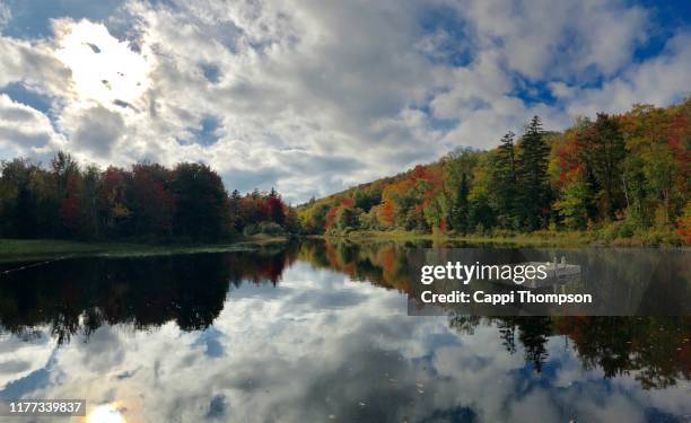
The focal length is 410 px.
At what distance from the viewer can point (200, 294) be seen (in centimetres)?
2320

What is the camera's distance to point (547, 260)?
3769cm

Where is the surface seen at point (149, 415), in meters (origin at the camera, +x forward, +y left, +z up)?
(8.47, 4.04, -4.22)

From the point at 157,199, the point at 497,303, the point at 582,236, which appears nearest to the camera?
the point at 497,303

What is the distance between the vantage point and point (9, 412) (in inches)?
344

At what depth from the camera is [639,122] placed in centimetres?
5975

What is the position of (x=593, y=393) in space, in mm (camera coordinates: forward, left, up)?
(9359, -5654, -4147)

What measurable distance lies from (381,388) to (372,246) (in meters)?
61.0

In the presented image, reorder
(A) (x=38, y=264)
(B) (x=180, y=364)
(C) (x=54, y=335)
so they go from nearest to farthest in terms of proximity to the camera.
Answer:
(B) (x=180, y=364), (C) (x=54, y=335), (A) (x=38, y=264)

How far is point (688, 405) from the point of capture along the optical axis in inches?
342

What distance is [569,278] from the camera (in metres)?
25.5

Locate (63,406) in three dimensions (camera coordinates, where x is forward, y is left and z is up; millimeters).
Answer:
(9086, 6239, -4326)

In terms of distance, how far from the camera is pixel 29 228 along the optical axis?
61.8 m

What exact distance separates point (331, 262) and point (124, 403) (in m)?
35.4

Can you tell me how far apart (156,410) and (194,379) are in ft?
5.82

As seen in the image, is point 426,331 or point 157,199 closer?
point 426,331

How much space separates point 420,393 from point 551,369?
397cm

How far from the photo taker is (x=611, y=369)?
1084 cm

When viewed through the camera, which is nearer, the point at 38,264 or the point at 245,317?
the point at 245,317

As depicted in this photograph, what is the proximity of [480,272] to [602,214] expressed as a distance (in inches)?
1611

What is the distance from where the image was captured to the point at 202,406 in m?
8.94

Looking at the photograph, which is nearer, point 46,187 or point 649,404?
point 649,404

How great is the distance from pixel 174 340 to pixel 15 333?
21.4 feet
